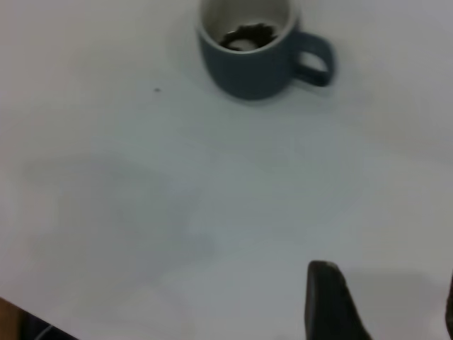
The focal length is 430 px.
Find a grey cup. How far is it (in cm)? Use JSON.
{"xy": [248, 67], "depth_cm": 35.1}
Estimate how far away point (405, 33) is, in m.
0.41
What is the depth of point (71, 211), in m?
0.42
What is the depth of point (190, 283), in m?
0.38
